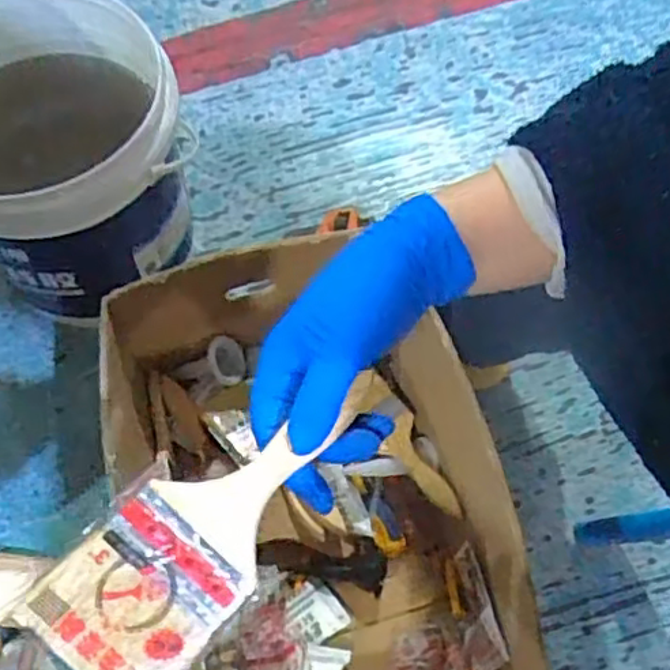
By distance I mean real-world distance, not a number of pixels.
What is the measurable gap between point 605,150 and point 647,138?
0.019 meters

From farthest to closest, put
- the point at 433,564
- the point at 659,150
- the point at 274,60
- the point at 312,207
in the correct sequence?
the point at 274,60 > the point at 312,207 > the point at 433,564 > the point at 659,150

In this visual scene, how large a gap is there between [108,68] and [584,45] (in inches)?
25.61

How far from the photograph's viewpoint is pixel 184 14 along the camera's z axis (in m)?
1.135

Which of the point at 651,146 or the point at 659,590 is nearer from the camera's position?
the point at 651,146

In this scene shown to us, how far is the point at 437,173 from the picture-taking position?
3.232 feet

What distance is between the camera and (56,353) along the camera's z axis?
0.882m

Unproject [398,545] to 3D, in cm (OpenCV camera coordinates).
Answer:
(6.3, 21.0, 75.4)

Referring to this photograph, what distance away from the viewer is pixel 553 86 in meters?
1.076

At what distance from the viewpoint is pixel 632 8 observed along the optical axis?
112.6cm

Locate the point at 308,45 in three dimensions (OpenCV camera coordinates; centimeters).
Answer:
(-3.4, -38.4, 107.0)

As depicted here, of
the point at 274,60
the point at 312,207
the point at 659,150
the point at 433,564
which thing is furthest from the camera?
the point at 274,60

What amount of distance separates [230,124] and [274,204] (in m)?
0.135

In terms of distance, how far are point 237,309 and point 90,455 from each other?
0.770ft

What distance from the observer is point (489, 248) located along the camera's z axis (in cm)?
38.6

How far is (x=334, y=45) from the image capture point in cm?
107.9

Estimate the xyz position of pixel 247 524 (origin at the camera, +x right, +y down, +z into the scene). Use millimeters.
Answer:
(-39, 85, 343)

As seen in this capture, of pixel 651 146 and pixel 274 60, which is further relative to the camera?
pixel 274 60

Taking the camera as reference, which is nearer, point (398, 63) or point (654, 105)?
point (654, 105)

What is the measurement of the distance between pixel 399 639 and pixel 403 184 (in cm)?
54.3

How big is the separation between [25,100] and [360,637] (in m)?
0.662

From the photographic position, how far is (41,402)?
87.0 cm

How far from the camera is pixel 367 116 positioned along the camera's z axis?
1.031 metres
